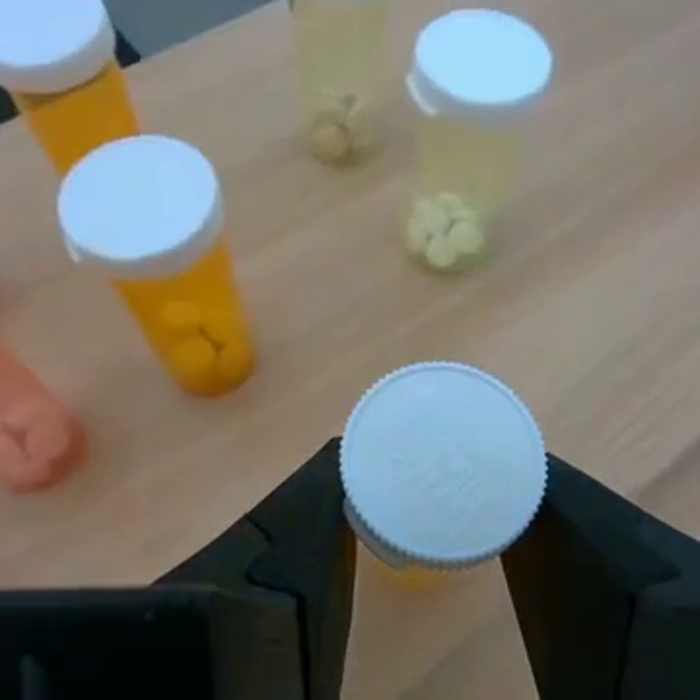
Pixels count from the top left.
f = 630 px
<question>Judging sizes from this photo as if everything were the same distance away, would you underestimate or overestimate the size of the white cap at (442, 440) relative to the small white-capped bottle at (350, 98)?</question>
<answer>overestimate</answer>
<question>If each object's y is its pixel distance from the top edge of the image, which is farther from zero, the white cap at (442, 440) or the small white-capped bottle at (350, 98)?</question>
<answer>the white cap</answer>
